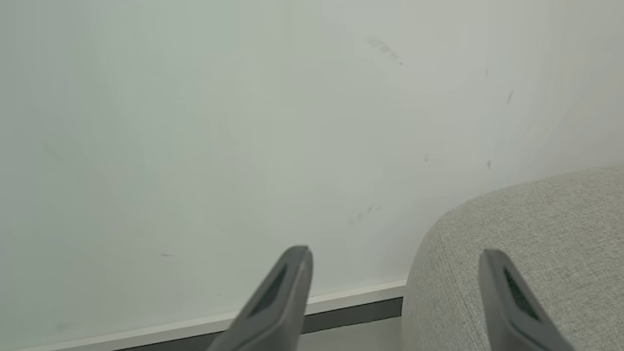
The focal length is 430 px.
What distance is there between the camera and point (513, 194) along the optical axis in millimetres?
334

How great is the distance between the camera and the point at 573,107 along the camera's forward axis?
54.3 centimetres

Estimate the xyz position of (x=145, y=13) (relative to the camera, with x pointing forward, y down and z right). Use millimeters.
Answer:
(533, -174, -177)

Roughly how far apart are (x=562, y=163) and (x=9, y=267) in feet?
2.661

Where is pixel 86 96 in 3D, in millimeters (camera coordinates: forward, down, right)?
(572, -89, -259)

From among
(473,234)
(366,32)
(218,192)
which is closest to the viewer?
(473,234)

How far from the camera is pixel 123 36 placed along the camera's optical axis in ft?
1.784

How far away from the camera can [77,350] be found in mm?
718

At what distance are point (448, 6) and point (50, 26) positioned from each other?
1.457 feet

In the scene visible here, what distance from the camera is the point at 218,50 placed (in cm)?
54.4

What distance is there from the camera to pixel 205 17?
1.741 ft

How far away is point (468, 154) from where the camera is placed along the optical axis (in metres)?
0.578

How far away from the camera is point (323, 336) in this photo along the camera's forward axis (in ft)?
2.285

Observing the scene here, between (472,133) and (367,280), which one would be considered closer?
(472,133)

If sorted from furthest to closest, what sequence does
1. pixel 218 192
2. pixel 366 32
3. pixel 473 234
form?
1. pixel 218 192
2. pixel 366 32
3. pixel 473 234

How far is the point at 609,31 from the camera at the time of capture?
19.72 inches

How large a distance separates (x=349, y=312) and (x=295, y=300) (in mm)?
629

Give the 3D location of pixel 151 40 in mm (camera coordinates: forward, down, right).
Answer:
(543, -149, -175)

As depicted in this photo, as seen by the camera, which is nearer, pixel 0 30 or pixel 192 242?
pixel 0 30

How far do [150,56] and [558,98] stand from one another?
0.511m

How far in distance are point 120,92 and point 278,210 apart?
0.765ft

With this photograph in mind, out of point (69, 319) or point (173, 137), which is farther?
point (69, 319)

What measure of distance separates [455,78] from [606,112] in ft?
0.753
